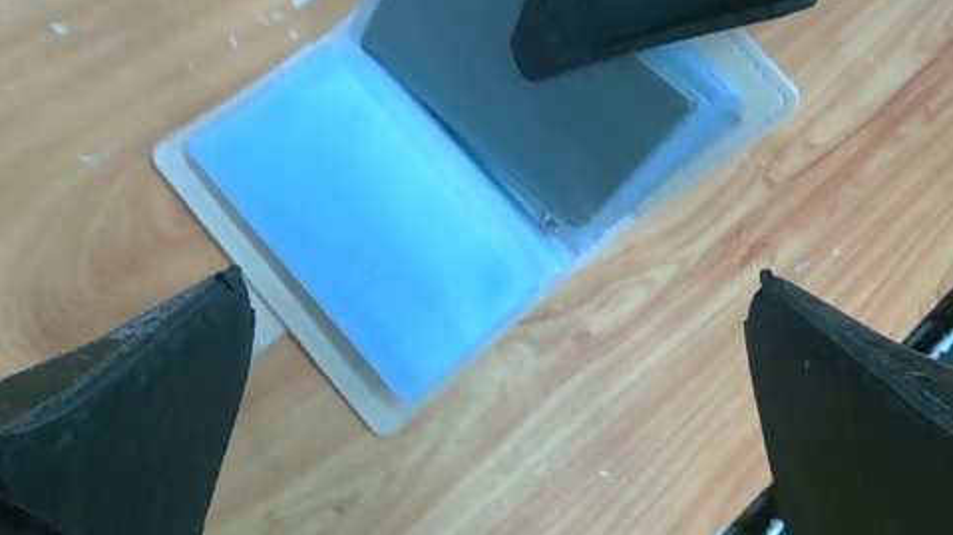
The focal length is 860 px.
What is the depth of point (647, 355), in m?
0.272
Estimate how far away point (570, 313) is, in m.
0.268
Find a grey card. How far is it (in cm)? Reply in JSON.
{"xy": [558, 134], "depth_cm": 23.4}
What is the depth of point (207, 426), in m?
0.127
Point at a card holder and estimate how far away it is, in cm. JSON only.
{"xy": [400, 223], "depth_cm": 24.7}
